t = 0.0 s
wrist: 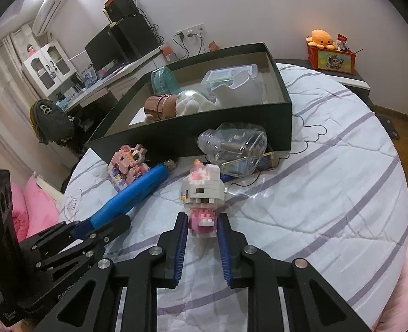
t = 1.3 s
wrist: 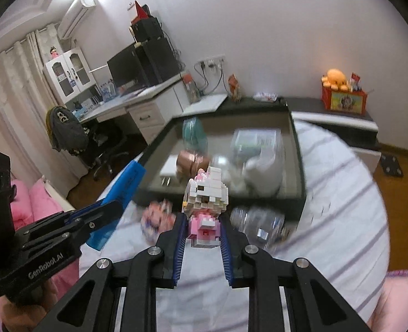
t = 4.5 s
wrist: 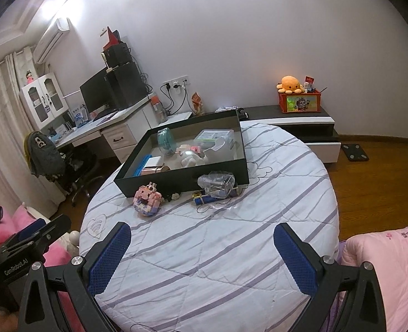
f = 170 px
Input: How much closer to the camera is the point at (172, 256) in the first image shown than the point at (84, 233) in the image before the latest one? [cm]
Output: 2.6 cm.
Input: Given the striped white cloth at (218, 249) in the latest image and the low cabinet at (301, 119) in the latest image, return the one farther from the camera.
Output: The low cabinet.
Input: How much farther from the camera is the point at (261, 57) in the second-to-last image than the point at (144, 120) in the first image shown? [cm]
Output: 79.2 cm.
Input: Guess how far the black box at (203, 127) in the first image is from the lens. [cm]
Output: Approx. 15.8 cm.
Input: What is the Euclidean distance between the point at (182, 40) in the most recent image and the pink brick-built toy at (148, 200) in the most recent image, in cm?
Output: Approx. 141.1 cm.
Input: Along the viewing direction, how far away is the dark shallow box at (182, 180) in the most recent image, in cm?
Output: Approx. 31.2 cm.
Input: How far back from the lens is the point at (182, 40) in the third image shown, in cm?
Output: Approx. 114.8 cm.
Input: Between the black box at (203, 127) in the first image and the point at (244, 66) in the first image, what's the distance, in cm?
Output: Approx. 16.6 cm.
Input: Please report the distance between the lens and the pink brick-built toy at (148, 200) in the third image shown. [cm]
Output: Approx. 29.7 cm.
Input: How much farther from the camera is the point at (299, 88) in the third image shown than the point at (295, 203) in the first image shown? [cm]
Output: 90.5 cm.
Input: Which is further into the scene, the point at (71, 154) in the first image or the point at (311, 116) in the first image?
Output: The point at (71, 154) in the first image.
